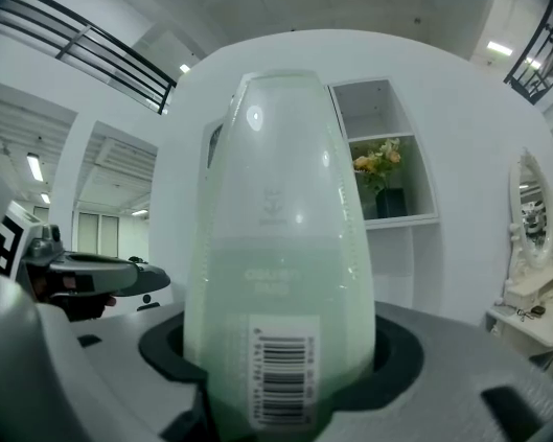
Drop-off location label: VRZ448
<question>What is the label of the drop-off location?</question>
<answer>VRZ448</answer>
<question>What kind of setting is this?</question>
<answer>It is an indoor space with white walls, built-in shelves and railings up above.</answer>
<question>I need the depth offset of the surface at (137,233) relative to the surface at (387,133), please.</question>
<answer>284.1 centimetres</answer>
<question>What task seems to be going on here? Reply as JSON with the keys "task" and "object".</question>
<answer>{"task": "gripping or handling a bottle", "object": "translucent pale green bottle"}</answer>
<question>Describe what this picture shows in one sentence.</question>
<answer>A translucent pale green bottle with a barcode stands close to the camera between dark gripper parts, with a white room, wall shelves, flowers and an ornate mirror behind it.</answer>
